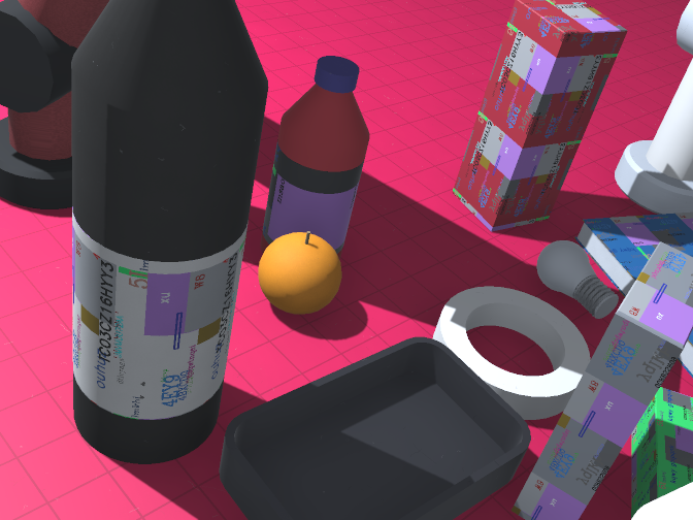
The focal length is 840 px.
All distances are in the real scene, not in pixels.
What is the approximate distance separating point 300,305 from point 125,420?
164mm

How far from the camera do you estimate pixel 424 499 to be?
512mm

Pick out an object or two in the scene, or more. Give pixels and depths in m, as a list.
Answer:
- bulb (574, 277): 0.676 m
- tray (375, 442): 0.540 m
- bottle (319, 159): 0.594 m

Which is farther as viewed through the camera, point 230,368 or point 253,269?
point 253,269

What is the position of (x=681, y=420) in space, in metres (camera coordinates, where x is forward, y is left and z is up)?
(0.554, -0.223, -0.107)

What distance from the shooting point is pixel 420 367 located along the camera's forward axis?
59.3 centimetres

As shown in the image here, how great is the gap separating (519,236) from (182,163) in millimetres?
454

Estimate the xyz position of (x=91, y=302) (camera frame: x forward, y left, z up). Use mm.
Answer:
(431, 130, -22)

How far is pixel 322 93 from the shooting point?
58.7 centimetres

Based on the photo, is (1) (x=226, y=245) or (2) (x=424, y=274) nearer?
(1) (x=226, y=245)

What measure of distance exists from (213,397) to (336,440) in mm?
87

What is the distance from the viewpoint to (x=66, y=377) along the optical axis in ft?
1.763

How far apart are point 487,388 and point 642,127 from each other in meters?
0.570

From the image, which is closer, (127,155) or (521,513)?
(127,155)

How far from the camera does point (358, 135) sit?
0.600m

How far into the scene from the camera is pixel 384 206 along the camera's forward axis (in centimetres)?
75.7

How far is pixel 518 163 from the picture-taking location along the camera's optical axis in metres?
0.714

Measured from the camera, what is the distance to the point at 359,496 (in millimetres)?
505
